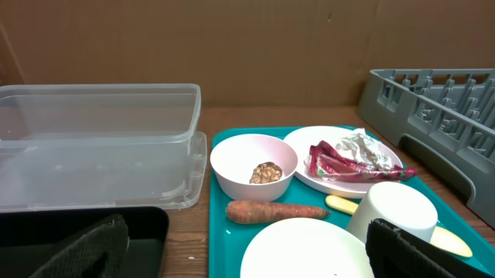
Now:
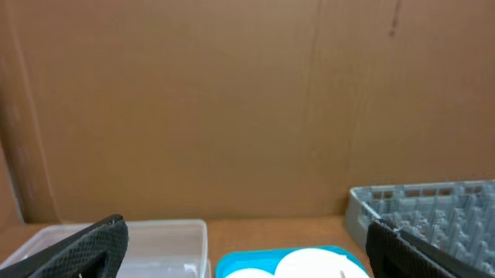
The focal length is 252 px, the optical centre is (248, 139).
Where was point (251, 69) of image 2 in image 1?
out of view
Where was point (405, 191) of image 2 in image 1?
[433, 76]
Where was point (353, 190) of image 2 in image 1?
[373, 71]
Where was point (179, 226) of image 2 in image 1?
[167, 90]
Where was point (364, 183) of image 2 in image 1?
[385, 67]
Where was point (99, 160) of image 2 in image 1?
[68, 27]
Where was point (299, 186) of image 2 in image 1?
[310, 67]
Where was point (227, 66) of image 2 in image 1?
out of view
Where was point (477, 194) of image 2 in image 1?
out of view
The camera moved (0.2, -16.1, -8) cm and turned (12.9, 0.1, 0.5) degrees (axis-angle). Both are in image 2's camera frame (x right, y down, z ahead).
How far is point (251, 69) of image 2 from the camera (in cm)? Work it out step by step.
In image 1: out of view, so can't triangulate
Estimated depth ≈ 57.4 cm
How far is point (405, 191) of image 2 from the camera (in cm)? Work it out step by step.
In image 1: (433, 76)
Lens distortion: small
Without the rotation = (433, 76) rotated by (-12.9, -0.1, -0.5) degrees = (426, 132)
Parallax in y = 132 − 191 = -59 px
Pixels from centre = 132 − 139 = -7 px
Depth = (focal length × move down − pixels from centre × move ahead) ÷ parallax = (252 × (-16.1) − (-7) × (-8)) ÷ (-59) = (-4057.2 − 56) ÷ (-59) = -4113.2 ÷ (-59) = 69.7 cm
